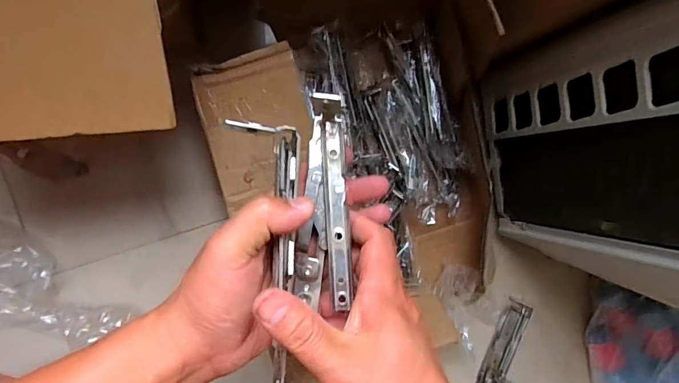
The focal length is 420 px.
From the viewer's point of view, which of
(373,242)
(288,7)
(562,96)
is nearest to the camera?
(373,242)

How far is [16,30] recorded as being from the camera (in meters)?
0.358

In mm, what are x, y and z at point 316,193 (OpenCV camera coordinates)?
(-18, 2, 323)

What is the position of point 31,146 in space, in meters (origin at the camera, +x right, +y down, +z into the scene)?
(-0.427, -0.062, 0.588)

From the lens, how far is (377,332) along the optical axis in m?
0.251

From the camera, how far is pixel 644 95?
0.406 meters

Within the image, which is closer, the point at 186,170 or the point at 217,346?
the point at 217,346

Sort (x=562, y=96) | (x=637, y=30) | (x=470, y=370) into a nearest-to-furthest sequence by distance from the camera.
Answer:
1. (x=637, y=30)
2. (x=562, y=96)
3. (x=470, y=370)

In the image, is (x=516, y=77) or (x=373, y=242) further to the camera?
(x=516, y=77)

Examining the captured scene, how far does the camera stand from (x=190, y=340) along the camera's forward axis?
0.858 ft

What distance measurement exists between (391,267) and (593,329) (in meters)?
0.629

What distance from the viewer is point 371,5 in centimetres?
61.1

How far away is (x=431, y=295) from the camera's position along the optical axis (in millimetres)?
648

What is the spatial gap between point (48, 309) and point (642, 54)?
78.2 centimetres

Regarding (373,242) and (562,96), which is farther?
(562,96)

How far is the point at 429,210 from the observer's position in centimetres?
65.2

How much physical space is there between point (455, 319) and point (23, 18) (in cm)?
61.7

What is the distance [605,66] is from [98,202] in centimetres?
66.5

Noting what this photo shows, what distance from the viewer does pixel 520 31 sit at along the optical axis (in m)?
0.519

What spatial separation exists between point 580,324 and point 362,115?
20.75 inches

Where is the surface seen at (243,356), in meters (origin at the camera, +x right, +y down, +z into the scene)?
(-0.065, 0.111, 0.285)

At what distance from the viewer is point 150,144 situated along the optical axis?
24.49 inches

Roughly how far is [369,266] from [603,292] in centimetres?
61.3
